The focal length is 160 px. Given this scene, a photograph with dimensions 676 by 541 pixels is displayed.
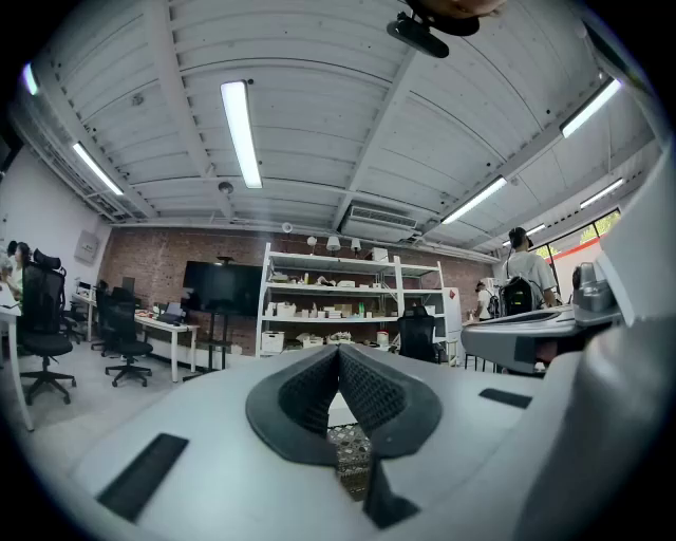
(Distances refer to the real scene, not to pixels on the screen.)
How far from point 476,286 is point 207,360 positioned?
6.26m

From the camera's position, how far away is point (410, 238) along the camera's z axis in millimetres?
3189

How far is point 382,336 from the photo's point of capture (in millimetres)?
2181

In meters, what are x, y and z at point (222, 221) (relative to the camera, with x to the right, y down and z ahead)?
(-2.200, -0.909, 2.638)

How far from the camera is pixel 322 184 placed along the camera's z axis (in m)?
2.20

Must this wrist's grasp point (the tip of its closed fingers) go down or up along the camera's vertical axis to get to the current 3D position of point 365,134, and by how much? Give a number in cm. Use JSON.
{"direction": "up", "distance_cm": 152.7}

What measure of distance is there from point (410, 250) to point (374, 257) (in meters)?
1.47

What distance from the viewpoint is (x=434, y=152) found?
5.041 ft

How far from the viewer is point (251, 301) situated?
6.716 feet

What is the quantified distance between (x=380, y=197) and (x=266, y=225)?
205.4 cm

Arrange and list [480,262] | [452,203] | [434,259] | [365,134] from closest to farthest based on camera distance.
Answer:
[365,134] < [452,203] < [434,259] < [480,262]

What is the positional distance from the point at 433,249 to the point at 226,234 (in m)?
4.38

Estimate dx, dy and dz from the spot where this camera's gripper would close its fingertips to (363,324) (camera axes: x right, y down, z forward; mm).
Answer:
(467, 926, 2539)

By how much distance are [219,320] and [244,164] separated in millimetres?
2257

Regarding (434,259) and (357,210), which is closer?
(357,210)

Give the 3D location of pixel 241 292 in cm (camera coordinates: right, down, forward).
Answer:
(-132.9, 33.4, 203.2)

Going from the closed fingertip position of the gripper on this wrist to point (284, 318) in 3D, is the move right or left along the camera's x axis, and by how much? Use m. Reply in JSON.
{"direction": "left", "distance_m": 0.642}

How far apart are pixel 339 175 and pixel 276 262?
158.6cm

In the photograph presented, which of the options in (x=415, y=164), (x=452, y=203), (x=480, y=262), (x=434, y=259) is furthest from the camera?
(x=480, y=262)

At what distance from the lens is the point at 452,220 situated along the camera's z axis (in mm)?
2251

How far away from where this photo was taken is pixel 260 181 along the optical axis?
1.61 meters

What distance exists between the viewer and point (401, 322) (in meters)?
2.08

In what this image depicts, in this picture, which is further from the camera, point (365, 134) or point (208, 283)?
point (208, 283)

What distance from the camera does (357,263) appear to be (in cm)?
234.3

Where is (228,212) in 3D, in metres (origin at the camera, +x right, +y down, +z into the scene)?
(-1.967, -1.015, 2.512)

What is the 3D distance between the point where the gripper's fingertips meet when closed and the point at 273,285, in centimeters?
202.4

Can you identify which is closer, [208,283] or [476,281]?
[208,283]
